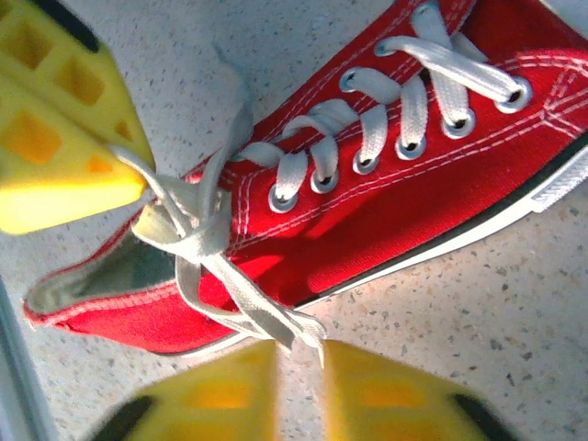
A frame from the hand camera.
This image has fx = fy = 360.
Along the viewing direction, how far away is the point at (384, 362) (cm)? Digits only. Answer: 7.5
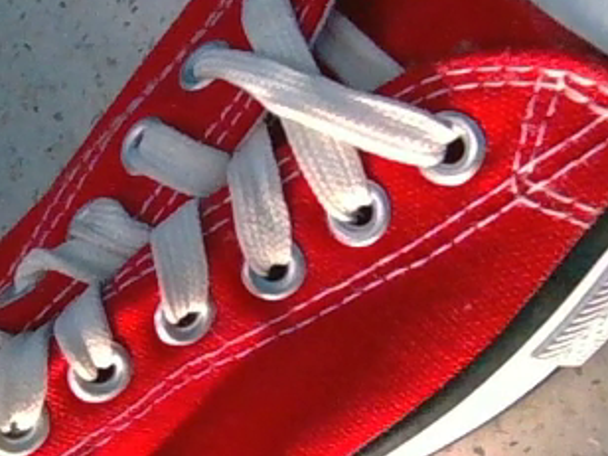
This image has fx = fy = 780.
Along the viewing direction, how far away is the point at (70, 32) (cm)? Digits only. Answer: 20.1
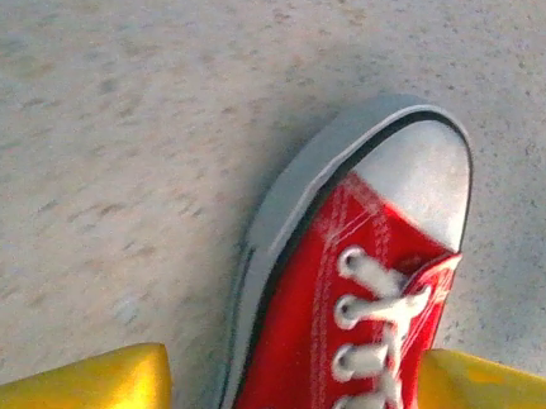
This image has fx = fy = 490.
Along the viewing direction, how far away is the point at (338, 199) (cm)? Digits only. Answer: 15.8
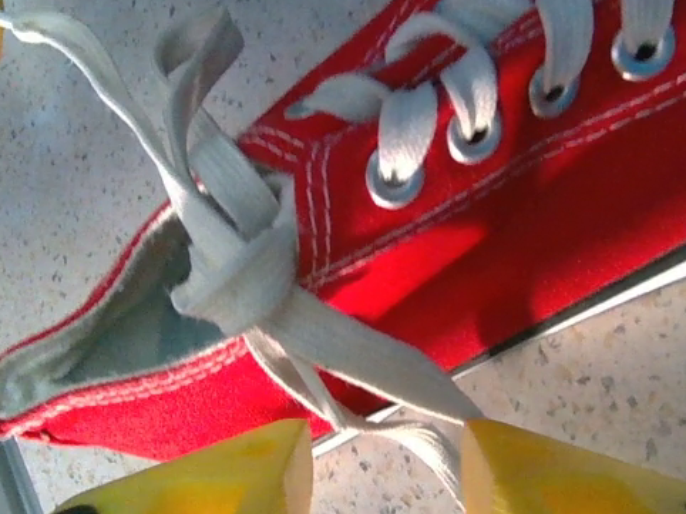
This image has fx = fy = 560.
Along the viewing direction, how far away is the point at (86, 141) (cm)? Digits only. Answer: 24.7
